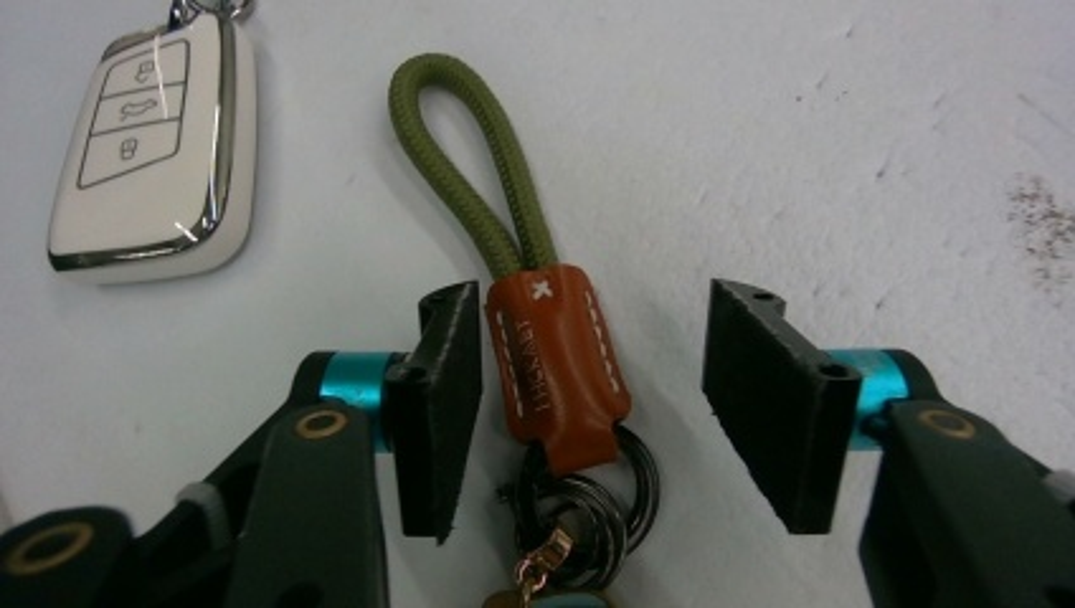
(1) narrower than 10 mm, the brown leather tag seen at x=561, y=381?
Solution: No
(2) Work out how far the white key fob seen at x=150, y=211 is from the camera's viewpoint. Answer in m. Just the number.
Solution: 0.115
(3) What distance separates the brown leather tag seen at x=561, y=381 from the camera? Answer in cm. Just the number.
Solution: 10.4
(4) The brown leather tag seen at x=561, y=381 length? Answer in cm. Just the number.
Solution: 3.9
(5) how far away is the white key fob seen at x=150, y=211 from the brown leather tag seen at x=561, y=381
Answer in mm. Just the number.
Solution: 93
